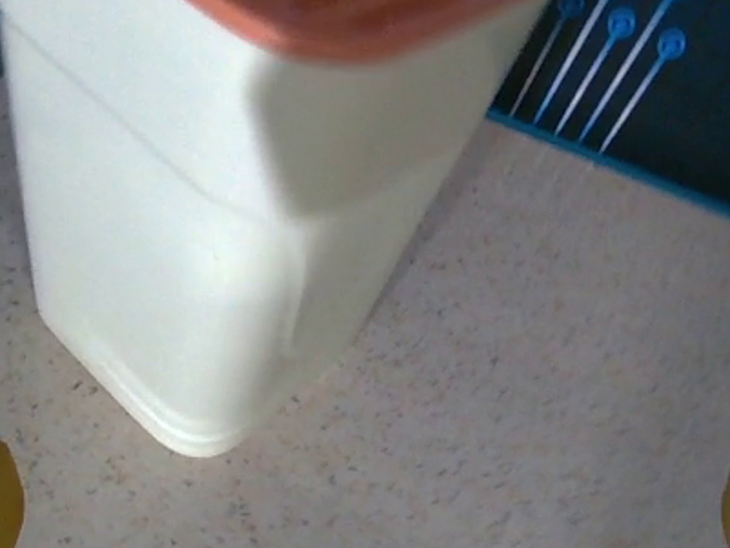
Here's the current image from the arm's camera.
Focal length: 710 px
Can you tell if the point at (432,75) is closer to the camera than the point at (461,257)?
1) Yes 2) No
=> 1
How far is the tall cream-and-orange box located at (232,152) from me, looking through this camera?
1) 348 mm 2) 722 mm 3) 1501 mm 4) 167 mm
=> 4
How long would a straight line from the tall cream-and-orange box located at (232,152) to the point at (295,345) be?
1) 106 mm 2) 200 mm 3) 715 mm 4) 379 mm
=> 1
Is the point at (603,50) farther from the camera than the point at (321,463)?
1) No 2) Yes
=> 2
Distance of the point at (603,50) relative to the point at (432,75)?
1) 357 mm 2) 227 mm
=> 1
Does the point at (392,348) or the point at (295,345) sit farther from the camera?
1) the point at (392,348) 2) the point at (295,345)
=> 1
